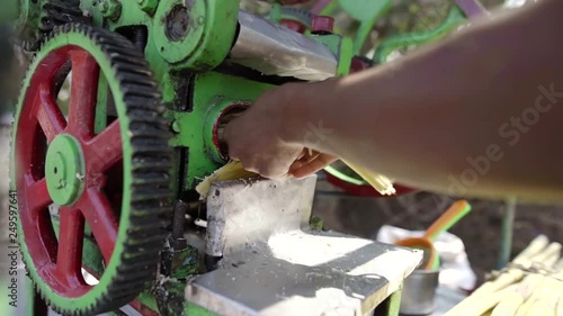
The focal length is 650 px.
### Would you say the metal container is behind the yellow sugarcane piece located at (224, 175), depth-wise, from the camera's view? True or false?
True

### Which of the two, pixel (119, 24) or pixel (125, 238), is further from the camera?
pixel (119, 24)

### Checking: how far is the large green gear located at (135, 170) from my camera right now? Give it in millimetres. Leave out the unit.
774

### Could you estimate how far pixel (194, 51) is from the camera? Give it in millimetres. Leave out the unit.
852

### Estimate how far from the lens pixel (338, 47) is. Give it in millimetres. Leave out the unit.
1114

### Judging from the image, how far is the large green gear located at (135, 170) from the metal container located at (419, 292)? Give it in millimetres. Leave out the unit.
826

